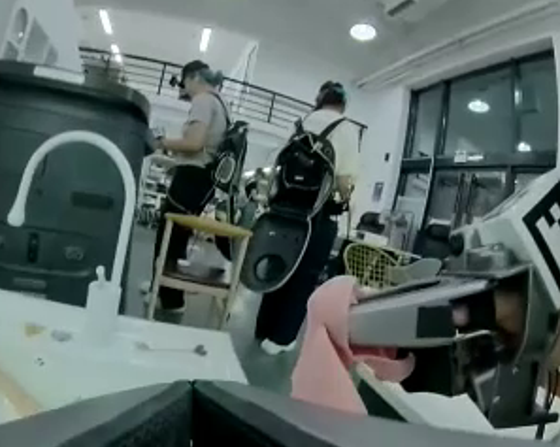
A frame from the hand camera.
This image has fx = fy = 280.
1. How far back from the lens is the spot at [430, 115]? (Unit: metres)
7.31 m
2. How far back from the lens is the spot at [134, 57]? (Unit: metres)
5.07 m
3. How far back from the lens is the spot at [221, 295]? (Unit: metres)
1.31 m
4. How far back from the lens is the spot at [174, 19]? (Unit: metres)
5.09 m
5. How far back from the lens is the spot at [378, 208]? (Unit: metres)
7.83 m
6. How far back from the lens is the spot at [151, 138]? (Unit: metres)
0.86 m
